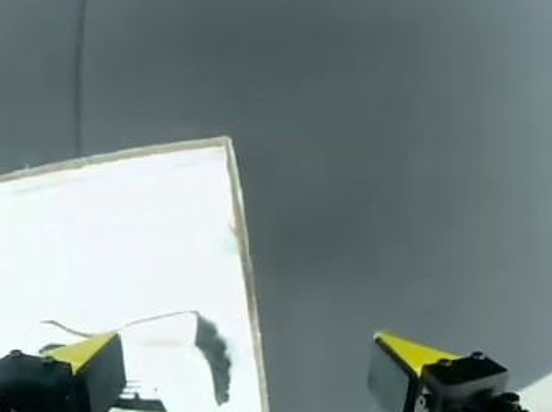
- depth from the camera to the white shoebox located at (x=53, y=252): 28 centimeters
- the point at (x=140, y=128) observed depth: 28 centimeters
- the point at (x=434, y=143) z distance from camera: 30 centimeters
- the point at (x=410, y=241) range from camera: 31 centimeters
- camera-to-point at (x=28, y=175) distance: 27 centimeters
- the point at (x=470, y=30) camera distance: 30 centimeters
